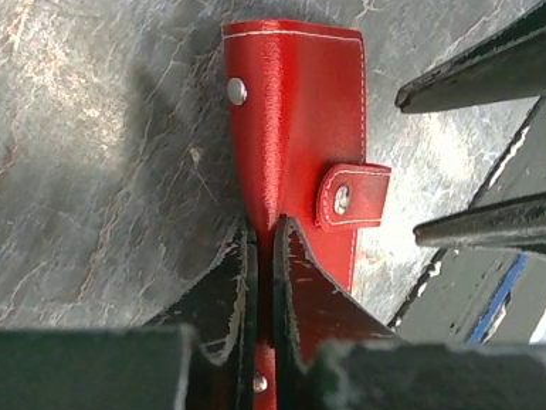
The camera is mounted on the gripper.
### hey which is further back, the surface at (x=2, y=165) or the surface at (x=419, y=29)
The surface at (x=419, y=29)

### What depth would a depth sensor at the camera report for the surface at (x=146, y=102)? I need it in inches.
Approx. 5.8 inches

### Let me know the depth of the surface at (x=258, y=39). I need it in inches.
Approx. 4.8 inches

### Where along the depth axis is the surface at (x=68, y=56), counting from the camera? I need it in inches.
Approx. 5.2 inches

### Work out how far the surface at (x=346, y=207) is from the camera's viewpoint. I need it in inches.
Approx. 6.7 inches

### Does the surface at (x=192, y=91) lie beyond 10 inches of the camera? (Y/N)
N

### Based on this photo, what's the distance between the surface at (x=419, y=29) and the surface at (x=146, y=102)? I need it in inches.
Approx. 4.7 inches

